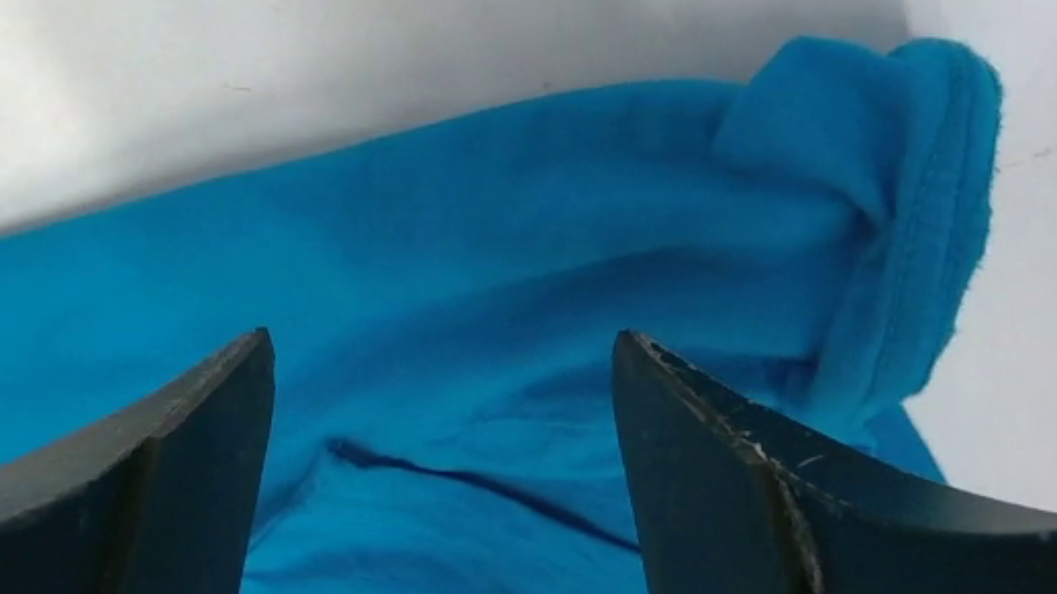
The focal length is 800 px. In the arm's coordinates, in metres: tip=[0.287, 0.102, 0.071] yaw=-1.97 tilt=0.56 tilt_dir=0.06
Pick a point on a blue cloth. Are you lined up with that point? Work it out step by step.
Blue cloth: at (445, 276)
Spot straight below the gripper: (497, 239)
Offset right in the image ~ -0.014 m
Offset up in the image ~ -0.011 m
Image right, in the arm's axes = (cos(yaw), sin(yaw)) = (cos(-1.97), sin(-1.97)) = (-0.389, -0.921)
Image up, in the arm's axes = (-sin(yaw), cos(yaw)) = (0.921, -0.389)
Move = offset right * image right + offset up * image up = -0.014 * (-0.389, -0.921) + (-0.011) * (0.921, -0.389) = (-0.005, 0.017) m
Target = tip + move = (0.287, 0.102) + (-0.005, 0.017) = (0.282, 0.119) m
Distance to move = sqrt((-0.005)**2 + 0.017**2) = 0.018 m
Lined up (within 0.02 m)? 0.018 < 0.02, so yes
